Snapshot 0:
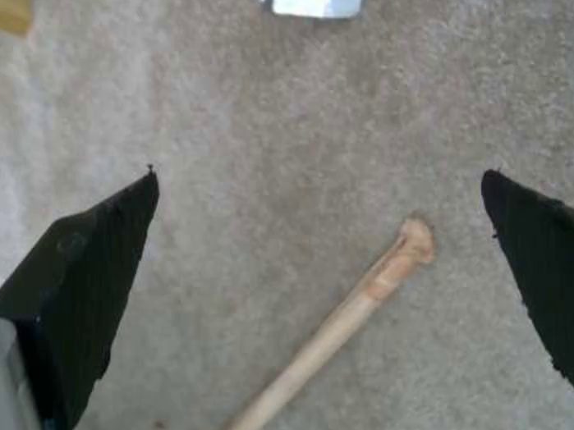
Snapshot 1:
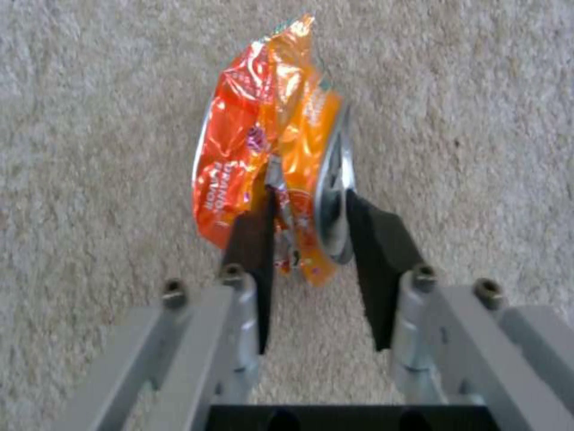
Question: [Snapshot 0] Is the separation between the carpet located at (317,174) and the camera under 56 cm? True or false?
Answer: True

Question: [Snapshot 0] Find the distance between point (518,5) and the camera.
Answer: 20.8 cm

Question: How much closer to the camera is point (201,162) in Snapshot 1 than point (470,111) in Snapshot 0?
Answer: 8.8 cm

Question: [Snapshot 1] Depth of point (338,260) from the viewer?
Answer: 14.7 cm

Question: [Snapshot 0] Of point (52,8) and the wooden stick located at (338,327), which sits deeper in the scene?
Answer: Point (52,8)

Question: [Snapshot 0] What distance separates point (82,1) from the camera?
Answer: 38.2 cm

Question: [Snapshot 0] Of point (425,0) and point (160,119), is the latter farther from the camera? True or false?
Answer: True

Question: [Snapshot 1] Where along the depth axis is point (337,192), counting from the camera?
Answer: 12.9 cm

